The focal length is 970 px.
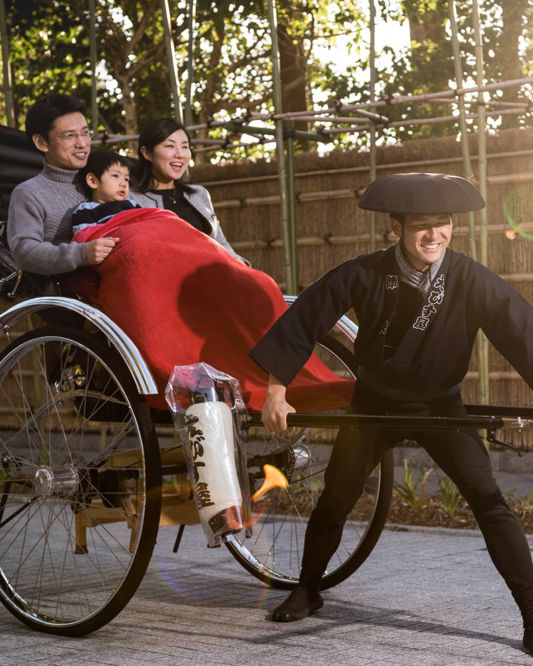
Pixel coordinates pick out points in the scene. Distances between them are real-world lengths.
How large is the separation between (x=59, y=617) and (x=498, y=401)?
4.33 metres

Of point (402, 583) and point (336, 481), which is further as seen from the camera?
point (402, 583)

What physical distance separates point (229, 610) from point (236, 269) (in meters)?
1.32

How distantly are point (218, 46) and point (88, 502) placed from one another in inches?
406

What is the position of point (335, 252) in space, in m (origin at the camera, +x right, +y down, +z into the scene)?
(0.55, -0.65, 7.77)

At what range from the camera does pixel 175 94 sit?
6043 mm

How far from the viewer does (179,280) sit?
11.8ft

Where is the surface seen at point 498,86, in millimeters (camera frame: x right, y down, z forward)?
(1286, -1369, 5383)

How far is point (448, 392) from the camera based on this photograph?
10.9 ft

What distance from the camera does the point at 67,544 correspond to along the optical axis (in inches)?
145

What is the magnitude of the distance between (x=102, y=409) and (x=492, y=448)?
4.04 meters

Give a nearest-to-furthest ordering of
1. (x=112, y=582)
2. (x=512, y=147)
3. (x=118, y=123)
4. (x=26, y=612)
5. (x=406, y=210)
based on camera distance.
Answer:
(x=406, y=210) → (x=26, y=612) → (x=112, y=582) → (x=512, y=147) → (x=118, y=123)

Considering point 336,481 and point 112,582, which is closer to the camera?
point 336,481

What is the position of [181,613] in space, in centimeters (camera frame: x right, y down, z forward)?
(-33, 108, 373)

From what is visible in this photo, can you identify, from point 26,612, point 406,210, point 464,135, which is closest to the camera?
point 406,210

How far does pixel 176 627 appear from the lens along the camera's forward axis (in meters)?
3.52

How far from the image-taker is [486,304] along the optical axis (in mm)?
3102

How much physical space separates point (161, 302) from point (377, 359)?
2.71 feet

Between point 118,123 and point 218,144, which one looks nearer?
point 218,144

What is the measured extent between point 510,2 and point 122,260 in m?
9.47

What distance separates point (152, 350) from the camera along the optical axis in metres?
3.43

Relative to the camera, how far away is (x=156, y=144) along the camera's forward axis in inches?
173

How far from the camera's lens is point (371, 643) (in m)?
3.22
